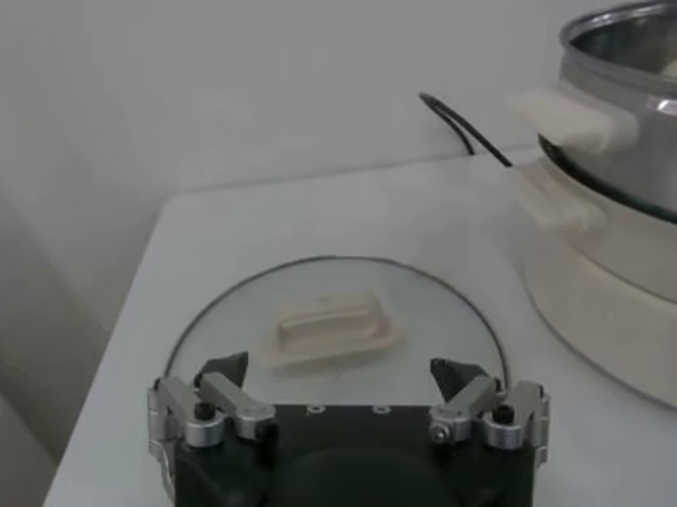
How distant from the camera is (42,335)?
0.748 m

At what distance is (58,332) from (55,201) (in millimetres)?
257

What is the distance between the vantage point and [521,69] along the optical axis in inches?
24.06

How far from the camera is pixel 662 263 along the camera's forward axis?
0.284 meters

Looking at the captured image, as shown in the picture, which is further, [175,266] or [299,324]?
[175,266]

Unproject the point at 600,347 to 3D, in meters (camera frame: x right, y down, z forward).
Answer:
(0.194, 0.070, 0.343)

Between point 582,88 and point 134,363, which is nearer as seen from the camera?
point 582,88

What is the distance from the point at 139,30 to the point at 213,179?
0.203m

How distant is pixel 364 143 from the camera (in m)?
0.638

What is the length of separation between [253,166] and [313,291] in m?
0.264

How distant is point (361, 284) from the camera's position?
0.451 meters

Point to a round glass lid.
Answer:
(328, 310)

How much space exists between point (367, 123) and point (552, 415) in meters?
0.429

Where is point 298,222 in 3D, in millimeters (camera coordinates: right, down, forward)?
(-49, -38, 554)

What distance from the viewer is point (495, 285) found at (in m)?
0.445

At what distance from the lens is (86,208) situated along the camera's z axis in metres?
0.632

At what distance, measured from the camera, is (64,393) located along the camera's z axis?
2.723ft

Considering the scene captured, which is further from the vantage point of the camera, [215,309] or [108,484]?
[215,309]
